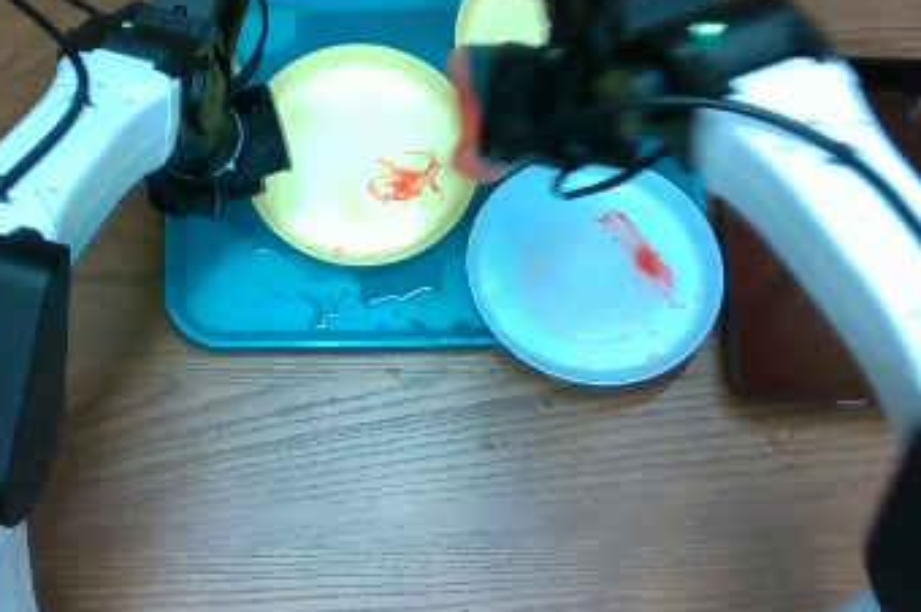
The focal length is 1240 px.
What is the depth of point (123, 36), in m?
0.674
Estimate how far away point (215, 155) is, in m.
0.797
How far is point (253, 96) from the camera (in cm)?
85.4
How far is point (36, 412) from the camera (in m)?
0.511
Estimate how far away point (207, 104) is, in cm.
69.7
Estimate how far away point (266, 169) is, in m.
0.839
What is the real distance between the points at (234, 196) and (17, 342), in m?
0.383
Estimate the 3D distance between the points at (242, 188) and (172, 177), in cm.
4.9
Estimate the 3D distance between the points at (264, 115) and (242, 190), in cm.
5.6
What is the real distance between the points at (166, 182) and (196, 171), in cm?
5.1
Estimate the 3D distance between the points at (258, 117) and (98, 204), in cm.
27.1
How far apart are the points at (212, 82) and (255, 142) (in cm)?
15.1
